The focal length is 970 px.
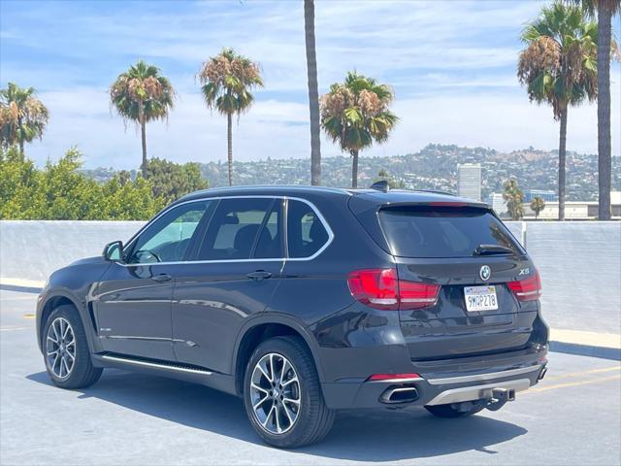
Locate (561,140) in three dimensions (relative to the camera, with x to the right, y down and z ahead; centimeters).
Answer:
(1215, -449, 4678)

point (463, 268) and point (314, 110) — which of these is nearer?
point (463, 268)

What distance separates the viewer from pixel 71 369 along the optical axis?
9055mm

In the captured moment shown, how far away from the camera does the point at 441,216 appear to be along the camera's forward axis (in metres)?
7.04

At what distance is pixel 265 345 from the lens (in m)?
7.04

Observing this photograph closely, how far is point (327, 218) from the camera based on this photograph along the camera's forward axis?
700 cm

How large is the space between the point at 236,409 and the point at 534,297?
282 centimetres

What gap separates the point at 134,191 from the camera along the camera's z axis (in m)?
35.2

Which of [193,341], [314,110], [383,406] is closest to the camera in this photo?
[383,406]

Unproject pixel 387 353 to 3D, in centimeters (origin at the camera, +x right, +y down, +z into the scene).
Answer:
(51, 80, 638)

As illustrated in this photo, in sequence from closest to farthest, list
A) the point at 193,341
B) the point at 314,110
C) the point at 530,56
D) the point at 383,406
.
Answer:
the point at 383,406
the point at 193,341
the point at 314,110
the point at 530,56

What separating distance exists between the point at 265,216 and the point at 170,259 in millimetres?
1114

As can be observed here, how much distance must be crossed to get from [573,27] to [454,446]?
3726 cm

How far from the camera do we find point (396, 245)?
662 cm

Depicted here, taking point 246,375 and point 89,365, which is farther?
point 89,365

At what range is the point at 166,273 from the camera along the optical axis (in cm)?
805

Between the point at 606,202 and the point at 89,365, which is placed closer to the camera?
the point at 89,365

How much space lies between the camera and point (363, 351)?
6.42m

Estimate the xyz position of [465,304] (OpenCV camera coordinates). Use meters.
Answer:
(1.07, 0.49, 6.68)

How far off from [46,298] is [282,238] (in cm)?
320

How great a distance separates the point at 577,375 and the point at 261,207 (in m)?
4.72

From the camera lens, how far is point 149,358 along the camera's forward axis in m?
8.23

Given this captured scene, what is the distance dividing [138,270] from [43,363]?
301 centimetres
